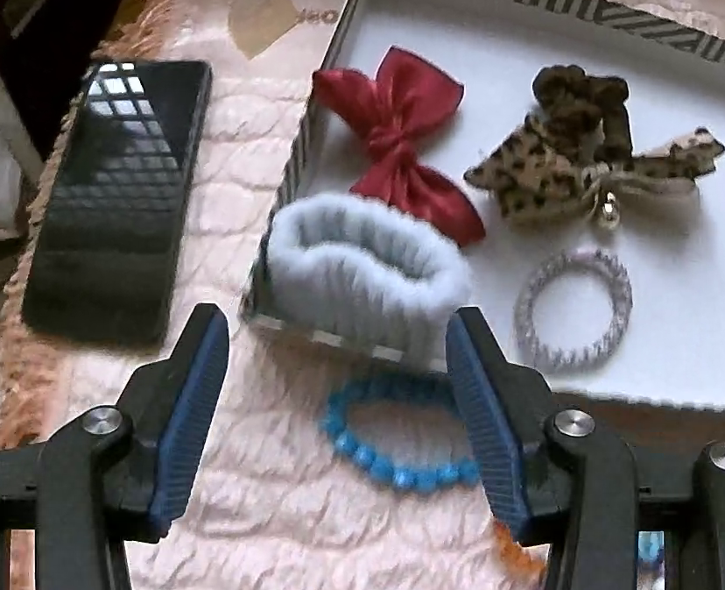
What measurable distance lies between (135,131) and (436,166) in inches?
6.09

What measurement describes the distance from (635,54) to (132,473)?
1.101 ft

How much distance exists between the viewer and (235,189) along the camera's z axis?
250 millimetres

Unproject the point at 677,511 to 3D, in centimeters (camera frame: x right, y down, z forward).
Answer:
(5.1, 3.8, 7.3)

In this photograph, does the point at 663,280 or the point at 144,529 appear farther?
the point at 663,280

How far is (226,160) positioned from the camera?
0.840 feet

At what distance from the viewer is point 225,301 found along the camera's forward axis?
0.764 ft

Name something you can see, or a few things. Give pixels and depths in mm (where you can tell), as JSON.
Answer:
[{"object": "fluffy pale scrunchie", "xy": [369, 268], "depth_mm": 193}, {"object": "black phone", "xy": [123, 198], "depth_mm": 239}, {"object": "silver bracelet", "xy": [574, 312]}, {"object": "leopard-print bow", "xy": [570, 172], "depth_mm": 223}, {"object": "pink quilted mat", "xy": [255, 540], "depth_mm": 203}, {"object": "blue bead bracelet", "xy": [395, 435]}]

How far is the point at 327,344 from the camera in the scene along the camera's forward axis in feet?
0.641

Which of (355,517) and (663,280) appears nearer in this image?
(355,517)

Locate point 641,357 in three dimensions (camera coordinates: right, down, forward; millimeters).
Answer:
(129, 34, 227)

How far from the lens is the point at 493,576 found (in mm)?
199

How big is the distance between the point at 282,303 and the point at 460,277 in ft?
0.219

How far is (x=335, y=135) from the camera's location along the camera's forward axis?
0.849 feet

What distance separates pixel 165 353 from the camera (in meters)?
0.224

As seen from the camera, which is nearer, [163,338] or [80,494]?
[80,494]

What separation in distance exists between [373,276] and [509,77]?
16.1cm

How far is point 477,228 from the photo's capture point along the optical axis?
0.788 feet
